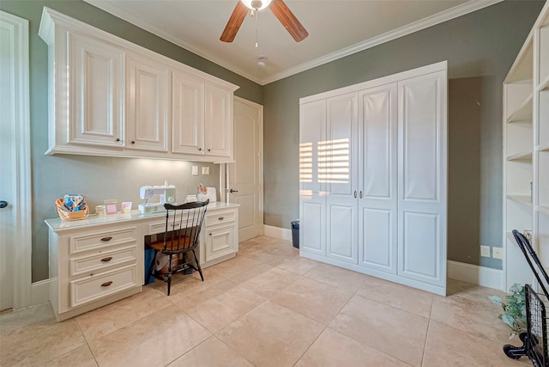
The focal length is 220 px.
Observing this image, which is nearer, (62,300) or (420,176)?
(62,300)

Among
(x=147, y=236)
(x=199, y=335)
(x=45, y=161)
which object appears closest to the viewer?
(x=199, y=335)

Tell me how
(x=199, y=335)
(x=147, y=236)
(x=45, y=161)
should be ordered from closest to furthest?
(x=199, y=335) < (x=45, y=161) < (x=147, y=236)

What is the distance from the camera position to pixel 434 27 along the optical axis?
2.62m

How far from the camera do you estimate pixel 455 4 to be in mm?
2391

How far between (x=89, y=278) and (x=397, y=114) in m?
3.38

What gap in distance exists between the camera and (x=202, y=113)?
2873mm

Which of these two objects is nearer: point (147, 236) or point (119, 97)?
point (119, 97)

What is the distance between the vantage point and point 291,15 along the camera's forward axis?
170cm

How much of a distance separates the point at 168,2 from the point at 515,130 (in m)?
3.78

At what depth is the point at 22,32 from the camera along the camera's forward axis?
1951mm

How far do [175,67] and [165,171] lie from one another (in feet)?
4.19

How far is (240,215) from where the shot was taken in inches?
156

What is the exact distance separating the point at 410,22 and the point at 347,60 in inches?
33.1

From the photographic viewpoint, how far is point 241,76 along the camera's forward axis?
3.95 meters

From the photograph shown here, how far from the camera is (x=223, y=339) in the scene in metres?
1.60

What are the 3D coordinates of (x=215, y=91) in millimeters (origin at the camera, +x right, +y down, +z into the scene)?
(-813, -1269, 3025)

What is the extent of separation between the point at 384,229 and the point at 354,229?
35 centimetres

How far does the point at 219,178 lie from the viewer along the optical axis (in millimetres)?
3617

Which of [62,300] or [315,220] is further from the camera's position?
[315,220]

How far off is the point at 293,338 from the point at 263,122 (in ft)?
11.9

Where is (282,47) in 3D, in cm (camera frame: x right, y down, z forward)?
(12, -199, 321)

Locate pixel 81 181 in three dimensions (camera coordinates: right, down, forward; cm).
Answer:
(-198, -2, 224)
